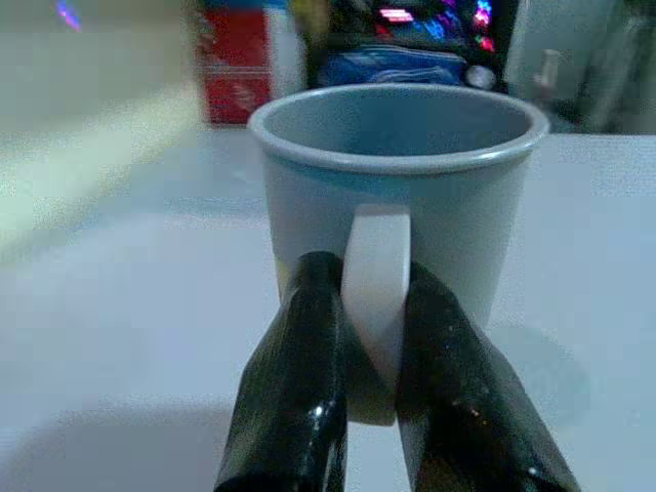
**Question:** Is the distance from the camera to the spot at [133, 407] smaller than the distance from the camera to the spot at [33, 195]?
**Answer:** yes

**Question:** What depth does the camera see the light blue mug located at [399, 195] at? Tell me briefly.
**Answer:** Roughly 90mm from the viewpoint.

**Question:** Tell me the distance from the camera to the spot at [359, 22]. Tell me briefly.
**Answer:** Around 1005mm.

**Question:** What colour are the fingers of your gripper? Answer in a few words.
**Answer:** Glossy black

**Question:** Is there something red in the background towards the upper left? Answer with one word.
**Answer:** Yes

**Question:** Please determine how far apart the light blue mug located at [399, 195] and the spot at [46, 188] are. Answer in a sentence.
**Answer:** My estimate is 421mm.

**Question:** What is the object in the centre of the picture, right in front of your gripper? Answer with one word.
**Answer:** Mug

